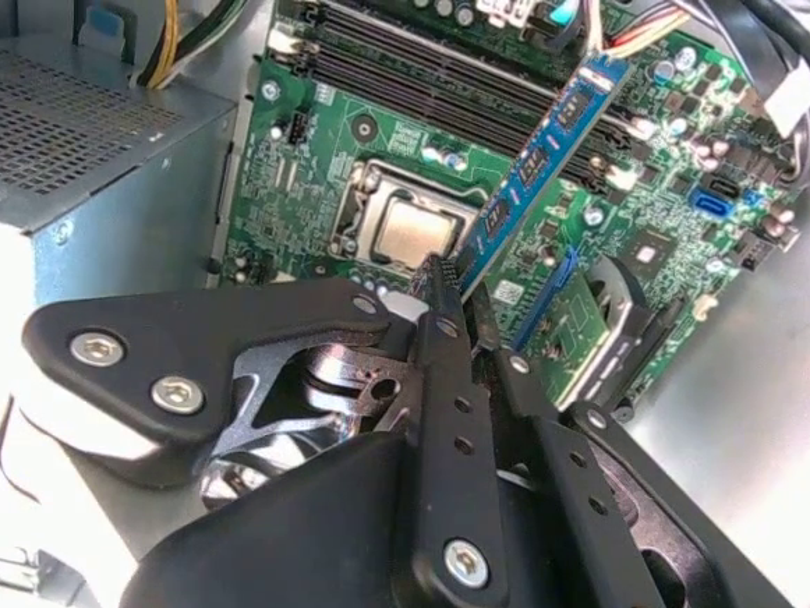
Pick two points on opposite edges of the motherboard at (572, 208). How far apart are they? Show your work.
Real size: about 24.8 cm
Edge pixels: (248, 135), (771, 254)
Apparent size = sqrt((771 - 248)^2 + (254 - 135)^2) = 536 px
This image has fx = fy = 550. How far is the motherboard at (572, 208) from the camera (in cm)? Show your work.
Distance from the camera = focal length * real size / apparent size = 550 * 24.8 / 536 = 25.4 cm
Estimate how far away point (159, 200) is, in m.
0.200
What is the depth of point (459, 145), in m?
0.248
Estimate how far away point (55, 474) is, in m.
0.073
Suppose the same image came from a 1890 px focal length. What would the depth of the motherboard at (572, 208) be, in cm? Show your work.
Distance from the camera = focal length * real size / apparent size = 1890 * 24.8 / 536 = 87.4 cm
